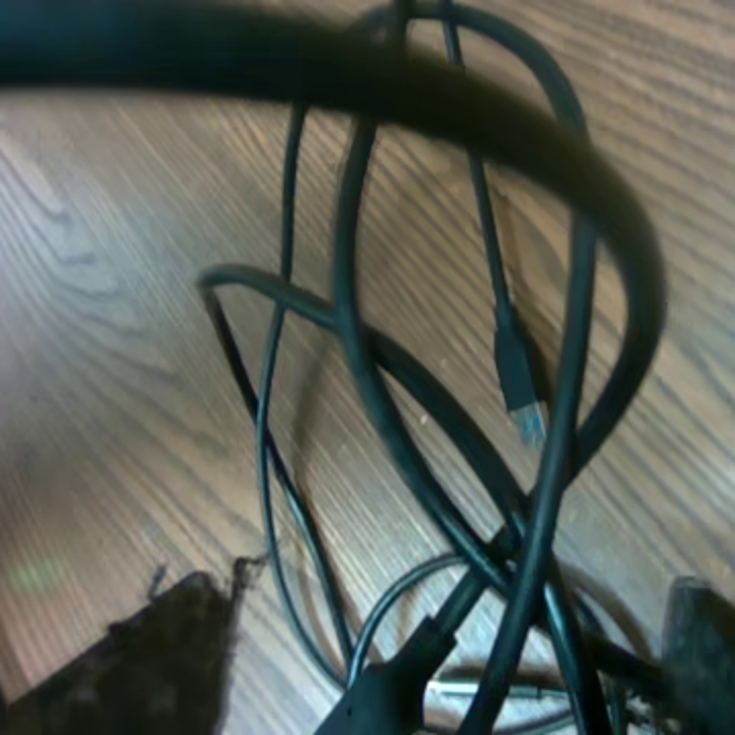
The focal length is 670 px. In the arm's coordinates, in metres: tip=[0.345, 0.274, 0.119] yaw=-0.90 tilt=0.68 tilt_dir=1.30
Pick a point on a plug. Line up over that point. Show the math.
Plug: at (517, 358)
Where the gripper would land: (634, 513)
Offset right in the picture ≈ -0.039 m
Offset up in the picture ≈ 0.050 m
Picture right, in the arm's axes = (cos(yaw), sin(yaw)) = (cos(-0.90), sin(-0.90)) = (0.622, -0.783)
Picture up, in the arm's axes = (-sin(yaw), cos(yaw)) = (0.783, 0.622)
Move = offset right × picture right + offset up × picture up = -0.039 × (0.622, -0.783) + 0.050 × (0.783, 0.622) = (0.015, 0.062) m
Target = tip + move = (0.345, 0.274) + (0.015, 0.062) = (0.360, 0.336) m
Length of the move = √(0.015² + 0.062²) = 0.064 m
Already lined up (within 0.02 m)? 0.064 ≥ 0.02, so no
